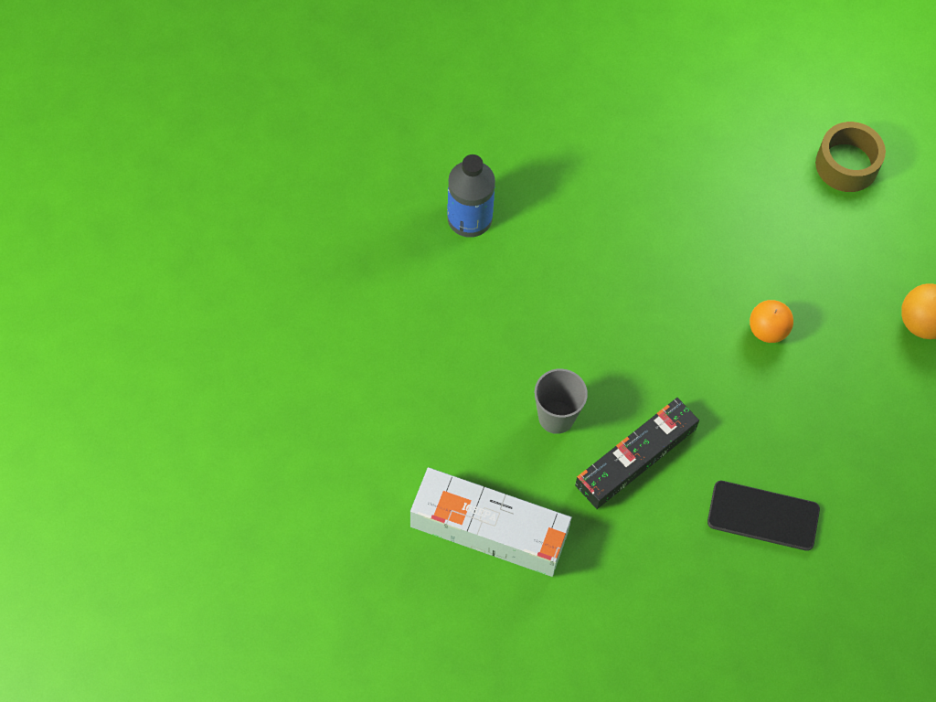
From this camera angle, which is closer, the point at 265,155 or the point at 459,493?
the point at 459,493

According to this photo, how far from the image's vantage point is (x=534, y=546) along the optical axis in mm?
2397

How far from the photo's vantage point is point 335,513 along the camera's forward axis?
2.479 meters

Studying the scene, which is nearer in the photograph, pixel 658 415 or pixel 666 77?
pixel 658 415

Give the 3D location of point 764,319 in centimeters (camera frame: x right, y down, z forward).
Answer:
(43.2, -4.6, 256.5)

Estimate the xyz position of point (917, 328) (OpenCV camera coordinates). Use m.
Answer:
(0.657, -0.033, 2.574)

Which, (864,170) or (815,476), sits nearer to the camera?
(815,476)

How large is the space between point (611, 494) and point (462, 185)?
49.8 centimetres

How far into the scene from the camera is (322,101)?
2769 mm

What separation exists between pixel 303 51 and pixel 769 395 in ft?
3.015

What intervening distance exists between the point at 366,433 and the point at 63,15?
0.878 metres

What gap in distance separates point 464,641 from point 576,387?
39.2cm

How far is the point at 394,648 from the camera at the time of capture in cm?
239.8

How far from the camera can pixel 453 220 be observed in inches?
104.24

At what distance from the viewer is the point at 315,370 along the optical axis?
101.25 inches

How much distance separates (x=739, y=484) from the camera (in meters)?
2.503

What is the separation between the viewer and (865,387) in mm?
2582

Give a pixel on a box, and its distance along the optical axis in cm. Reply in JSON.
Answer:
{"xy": [636, 452], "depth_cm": 248.9}
